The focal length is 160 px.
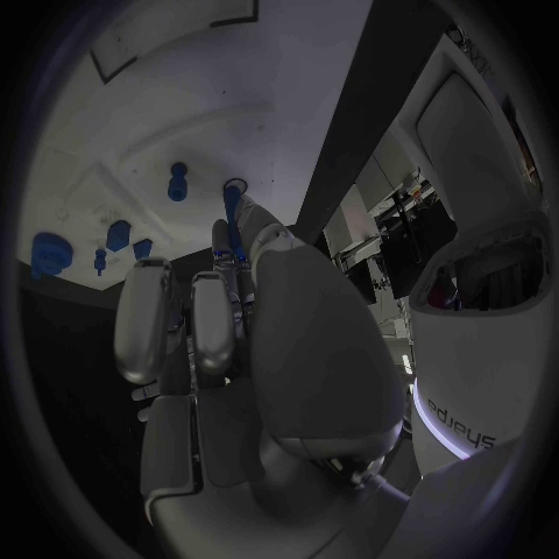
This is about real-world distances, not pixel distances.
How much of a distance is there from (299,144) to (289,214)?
10.5 centimetres

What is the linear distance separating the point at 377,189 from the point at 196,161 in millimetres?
1068

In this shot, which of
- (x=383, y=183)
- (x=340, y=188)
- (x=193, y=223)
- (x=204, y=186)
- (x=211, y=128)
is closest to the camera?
(x=211, y=128)

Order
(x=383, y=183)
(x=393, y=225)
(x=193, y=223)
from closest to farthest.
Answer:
1. (x=193, y=223)
2. (x=383, y=183)
3. (x=393, y=225)

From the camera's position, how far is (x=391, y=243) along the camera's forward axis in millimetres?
997

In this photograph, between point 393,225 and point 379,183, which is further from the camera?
point 393,225

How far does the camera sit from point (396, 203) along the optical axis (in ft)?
2.463

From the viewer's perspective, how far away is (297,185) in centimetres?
16.7

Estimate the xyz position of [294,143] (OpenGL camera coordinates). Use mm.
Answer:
(16, 91, -114)

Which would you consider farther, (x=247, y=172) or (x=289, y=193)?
(x=289, y=193)

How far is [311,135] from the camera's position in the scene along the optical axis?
11.1 cm

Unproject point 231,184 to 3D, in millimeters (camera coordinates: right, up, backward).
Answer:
(-39, 66, -126)

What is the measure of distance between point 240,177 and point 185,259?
0.168 meters

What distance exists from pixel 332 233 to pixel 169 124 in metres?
1.620

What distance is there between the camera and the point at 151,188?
3.72 inches

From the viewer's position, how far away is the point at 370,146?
0.434ft

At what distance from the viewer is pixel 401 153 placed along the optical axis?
0.569 meters

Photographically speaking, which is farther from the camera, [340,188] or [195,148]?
[340,188]

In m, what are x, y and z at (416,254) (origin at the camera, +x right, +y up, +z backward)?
(0.815, 0.112, -0.687)

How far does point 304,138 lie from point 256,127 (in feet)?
0.149

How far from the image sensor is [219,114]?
72 millimetres

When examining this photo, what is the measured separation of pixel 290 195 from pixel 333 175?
0.189 ft

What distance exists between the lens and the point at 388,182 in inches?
28.08
